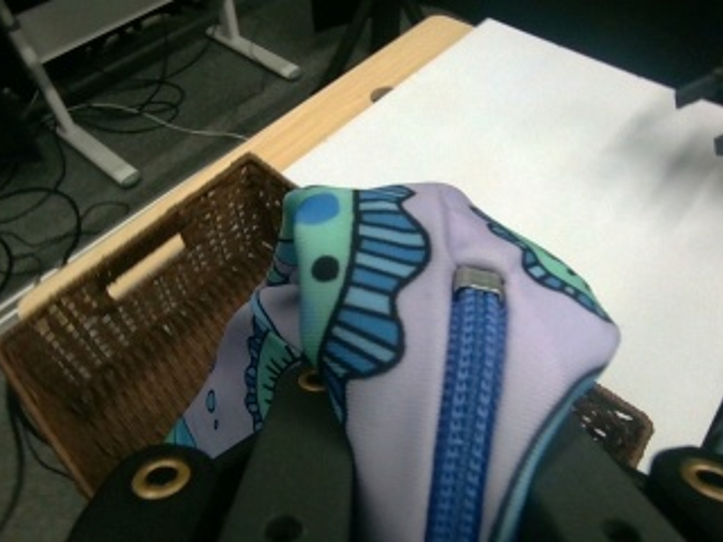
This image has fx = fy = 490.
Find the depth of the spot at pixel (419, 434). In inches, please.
2.4 inches
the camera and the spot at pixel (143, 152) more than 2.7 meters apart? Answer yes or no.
no
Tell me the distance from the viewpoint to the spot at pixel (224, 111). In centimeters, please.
173.7 centimeters
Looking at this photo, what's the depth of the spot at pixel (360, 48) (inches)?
76.4 inches
